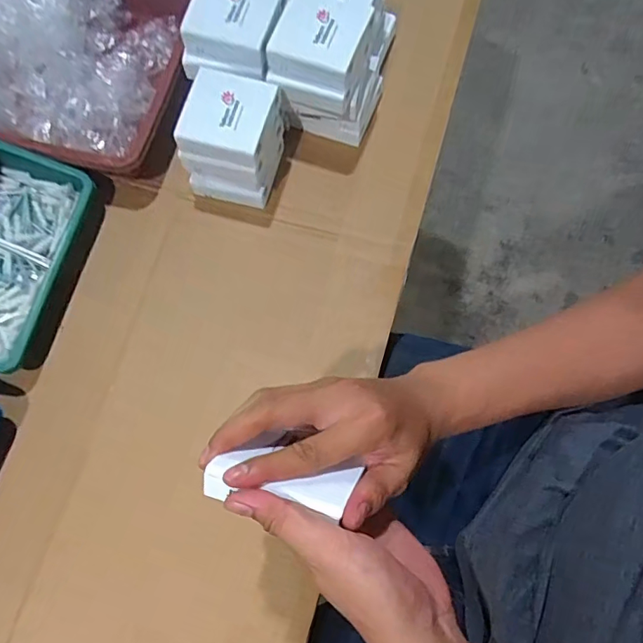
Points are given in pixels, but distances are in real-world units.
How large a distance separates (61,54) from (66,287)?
25.1cm

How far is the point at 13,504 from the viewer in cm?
45.5

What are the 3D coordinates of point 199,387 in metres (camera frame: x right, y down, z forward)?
(-0.134, 0.078, 0.550)

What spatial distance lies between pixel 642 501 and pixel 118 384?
19.10 inches

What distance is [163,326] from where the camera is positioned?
1.888ft

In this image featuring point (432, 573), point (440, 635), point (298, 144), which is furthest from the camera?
point (298, 144)

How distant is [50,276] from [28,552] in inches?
11.43

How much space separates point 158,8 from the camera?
71.1 centimetres

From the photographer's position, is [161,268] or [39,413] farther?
[161,268]

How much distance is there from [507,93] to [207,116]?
1.260 m

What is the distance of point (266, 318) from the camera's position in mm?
580

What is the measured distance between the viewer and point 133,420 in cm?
52.1

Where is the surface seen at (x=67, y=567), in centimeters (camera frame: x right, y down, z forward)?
(-23.9, 23.2, 43.6)

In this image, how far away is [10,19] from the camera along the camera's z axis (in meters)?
0.640

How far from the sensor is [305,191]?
61.9cm

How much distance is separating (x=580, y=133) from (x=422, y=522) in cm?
162.2

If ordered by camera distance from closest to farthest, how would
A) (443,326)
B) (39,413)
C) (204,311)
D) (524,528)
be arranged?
(524,528) < (39,413) < (204,311) < (443,326)

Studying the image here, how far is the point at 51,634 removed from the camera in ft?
1.347

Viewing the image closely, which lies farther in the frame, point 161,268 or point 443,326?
point 443,326

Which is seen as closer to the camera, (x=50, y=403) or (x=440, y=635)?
(x=440, y=635)

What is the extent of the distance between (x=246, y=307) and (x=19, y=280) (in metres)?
0.238

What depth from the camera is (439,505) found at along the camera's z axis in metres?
0.406

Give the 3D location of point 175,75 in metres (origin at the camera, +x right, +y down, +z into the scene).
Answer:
(-0.153, -0.246, 0.597)
